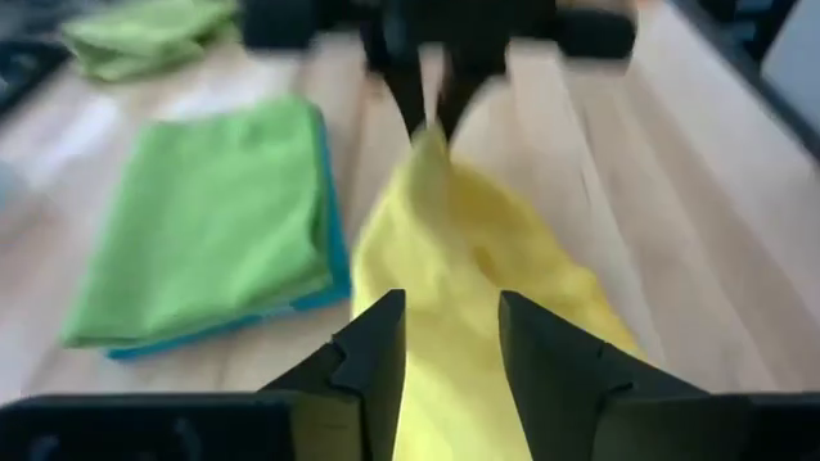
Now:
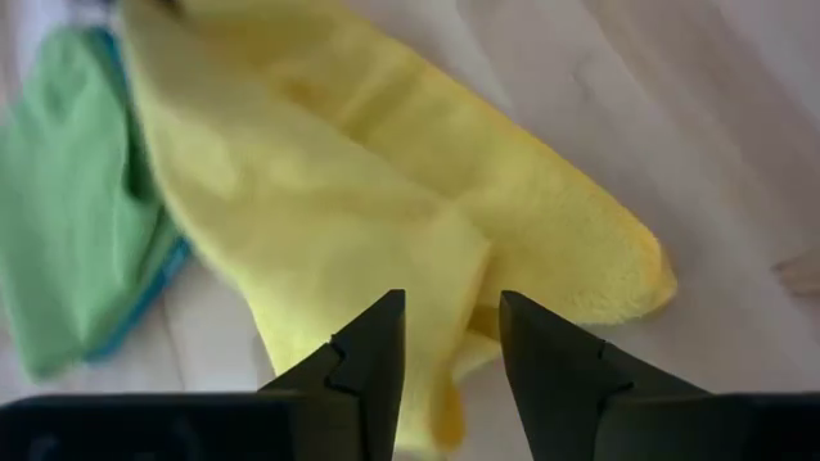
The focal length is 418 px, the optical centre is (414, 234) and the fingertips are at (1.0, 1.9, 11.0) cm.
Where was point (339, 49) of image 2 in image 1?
[528, 251]
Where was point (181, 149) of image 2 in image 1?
[397, 245]
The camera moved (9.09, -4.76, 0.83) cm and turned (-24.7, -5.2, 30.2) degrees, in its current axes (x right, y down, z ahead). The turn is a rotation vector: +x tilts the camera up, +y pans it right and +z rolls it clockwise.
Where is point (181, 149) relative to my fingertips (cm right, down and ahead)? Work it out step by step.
Same point in image 1: (397, 245)
Lens distortion: small
With the camera's turn undone = (397, 245) rotated by (24.7, 5.2, -30.2) degrees = (393, 61)
Parallax in x = 393 - 181 = 212 px
Pixels from centre = 393 - 414 = -21 px
Depth = (focal length × move right - pixels from centre × move ahead) / parallax = (418 × 9.09 - (-21) × 0.83) / 212 = (3799.62 - (-17.43)) / 212 = 3817.05 / 212 = 18.0 cm
Right of the camera = (x - centre x) × depth / focal length = (181 - 414) × 18.0 / 418 = -10.0 cm
Down from the camera = (y - centre y) × depth / focal length = (149 - 234) × 18.0 / 418 = -3.7 cm
Offset = (right, down, depth) - fingertips = (-10.0, -3.7, 18.0) - (1.0, 1.9, 11.0) = (-11.0, -5.6, 7.0) cm
Between the fingers? no
